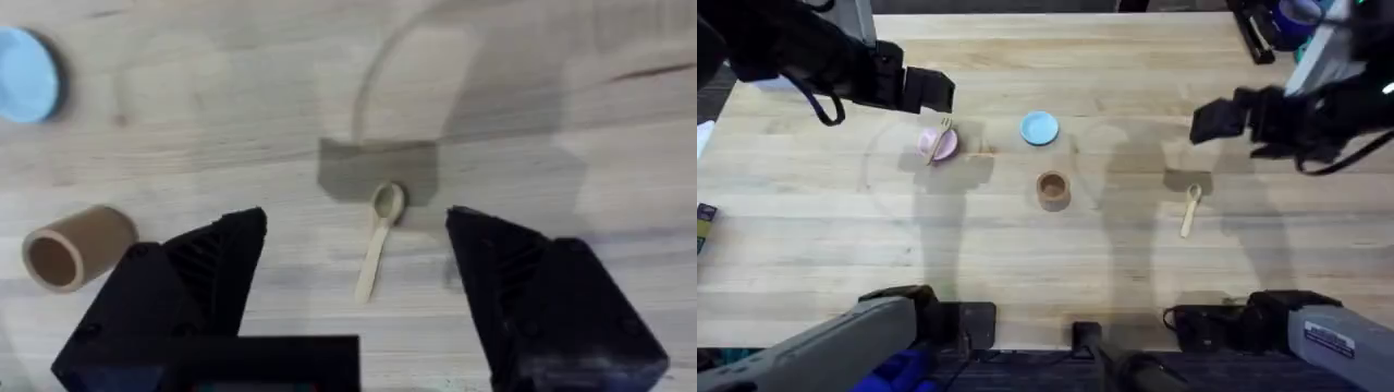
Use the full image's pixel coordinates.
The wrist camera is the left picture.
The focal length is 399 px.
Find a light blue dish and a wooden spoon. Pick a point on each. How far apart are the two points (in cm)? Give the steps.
Light blue dish: at (22, 74), depth ≈ 34.3 cm
Wooden spoon: at (379, 240), depth ≈ 32.6 cm
Difference in the image plane ≈ 33.7 cm
Depth difference = 34.3 - 32.6 = 1.7 cm
Straight-line distance = √(difference in the image plane² + depth difference²) = √(33.7² + 1.7²) = 33.7 cm
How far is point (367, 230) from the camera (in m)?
0.328
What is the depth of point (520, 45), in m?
0.271
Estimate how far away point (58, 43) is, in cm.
33.3
